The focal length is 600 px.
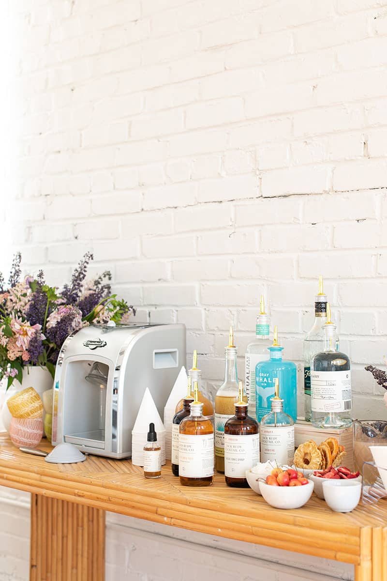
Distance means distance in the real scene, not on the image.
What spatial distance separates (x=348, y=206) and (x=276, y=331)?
371 mm

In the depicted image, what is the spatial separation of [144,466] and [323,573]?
1.77ft

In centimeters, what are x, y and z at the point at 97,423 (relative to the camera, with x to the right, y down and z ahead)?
(-25, 35, 156)

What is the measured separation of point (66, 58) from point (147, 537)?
61.6 inches

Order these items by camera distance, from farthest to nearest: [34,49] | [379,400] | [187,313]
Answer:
[34,49] → [187,313] → [379,400]

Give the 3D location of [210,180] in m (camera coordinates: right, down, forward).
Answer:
(0.05, -0.31, 1.69)

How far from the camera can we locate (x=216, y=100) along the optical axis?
1683 millimetres

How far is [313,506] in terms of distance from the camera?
1049mm

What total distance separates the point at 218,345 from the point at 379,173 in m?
0.62

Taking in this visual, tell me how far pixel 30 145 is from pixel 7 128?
15 cm

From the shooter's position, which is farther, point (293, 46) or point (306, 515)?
point (293, 46)

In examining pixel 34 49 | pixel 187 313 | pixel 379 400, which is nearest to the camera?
pixel 379 400

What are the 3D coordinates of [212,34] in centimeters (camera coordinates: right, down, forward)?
(5, -72, 169)

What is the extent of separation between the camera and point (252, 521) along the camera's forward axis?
100 cm

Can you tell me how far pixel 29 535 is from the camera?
200 centimetres

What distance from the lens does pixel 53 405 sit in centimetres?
151

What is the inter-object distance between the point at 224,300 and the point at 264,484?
711 millimetres

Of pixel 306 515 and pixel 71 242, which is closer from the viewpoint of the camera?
pixel 306 515

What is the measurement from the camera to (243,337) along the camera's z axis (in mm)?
1638

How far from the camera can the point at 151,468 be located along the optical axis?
124 cm

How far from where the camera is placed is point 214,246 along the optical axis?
5.54 feet

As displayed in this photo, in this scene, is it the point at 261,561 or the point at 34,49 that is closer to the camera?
the point at 261,561

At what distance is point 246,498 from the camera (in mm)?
1094
